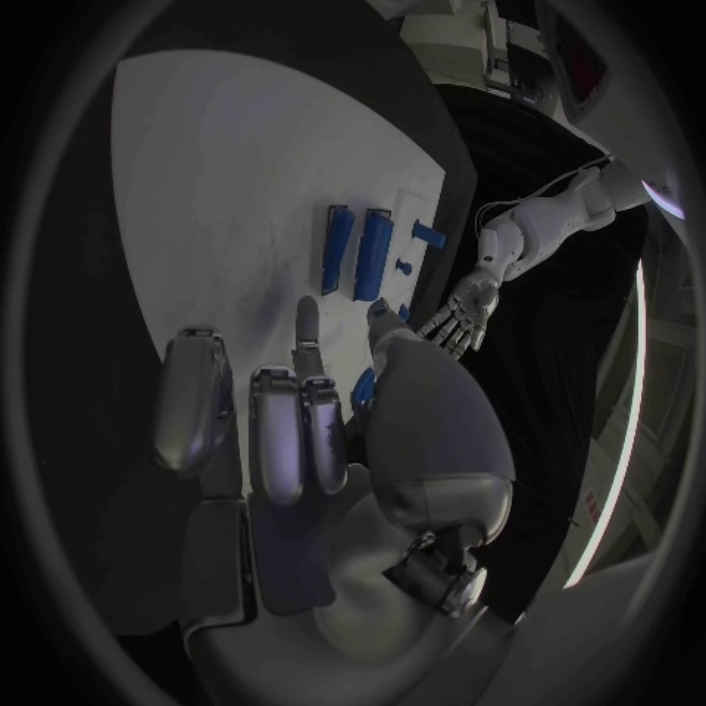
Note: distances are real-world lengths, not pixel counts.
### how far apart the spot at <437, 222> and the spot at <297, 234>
32.3 cm

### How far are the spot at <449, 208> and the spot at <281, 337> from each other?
41.7 cm

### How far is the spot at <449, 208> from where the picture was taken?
35.4 cm

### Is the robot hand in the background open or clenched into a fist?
The hand in the background is open, with its fingers spread.

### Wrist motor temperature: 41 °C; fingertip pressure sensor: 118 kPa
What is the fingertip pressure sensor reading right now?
The fingertip pressure sensor reads 118 kPa.

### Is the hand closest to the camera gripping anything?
Nothing that can be seen

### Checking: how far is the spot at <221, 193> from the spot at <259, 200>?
2.2 cm

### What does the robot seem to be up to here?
It seems to be reaching over a pale work surface, perhaps to handle the pieces laid out on it.

